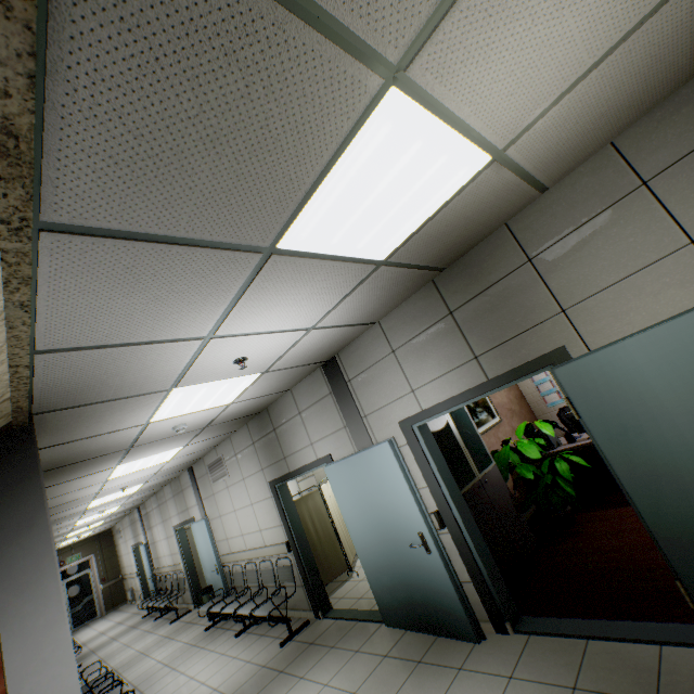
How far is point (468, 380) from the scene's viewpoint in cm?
331

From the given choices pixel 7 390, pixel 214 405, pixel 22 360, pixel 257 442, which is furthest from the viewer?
pixel 257 442

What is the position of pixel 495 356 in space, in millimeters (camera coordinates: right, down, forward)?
(1331, 83, 3119)

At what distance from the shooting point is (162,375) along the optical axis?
2.86 metres

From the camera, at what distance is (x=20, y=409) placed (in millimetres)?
2209

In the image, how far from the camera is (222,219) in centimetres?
157

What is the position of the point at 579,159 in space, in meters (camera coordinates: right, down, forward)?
(1.64, -1.32, 2.45)

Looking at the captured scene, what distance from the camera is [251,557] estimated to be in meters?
6.72

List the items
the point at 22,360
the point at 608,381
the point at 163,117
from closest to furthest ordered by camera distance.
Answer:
1. the point at 163,117
2. the point at 22,360
3. the point at 608,381

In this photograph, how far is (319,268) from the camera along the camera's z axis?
2.33 meters

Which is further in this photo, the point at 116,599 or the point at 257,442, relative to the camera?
the point at 116,599

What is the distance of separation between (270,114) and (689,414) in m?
2.88

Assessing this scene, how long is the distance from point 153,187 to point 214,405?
3.43 meters

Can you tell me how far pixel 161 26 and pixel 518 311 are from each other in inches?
113

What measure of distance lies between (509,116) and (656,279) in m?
1.56

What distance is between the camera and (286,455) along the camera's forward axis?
5.59 meters

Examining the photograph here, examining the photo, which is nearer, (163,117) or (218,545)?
(163,117)

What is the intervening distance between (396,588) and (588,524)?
107 inches

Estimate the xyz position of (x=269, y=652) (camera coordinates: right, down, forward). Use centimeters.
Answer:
(-113, 444, 504)

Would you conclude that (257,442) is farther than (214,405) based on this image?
Yes

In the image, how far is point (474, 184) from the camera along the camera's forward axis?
7.14ft

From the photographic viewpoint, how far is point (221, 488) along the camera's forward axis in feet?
24.4

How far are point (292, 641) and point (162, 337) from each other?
17.0ft
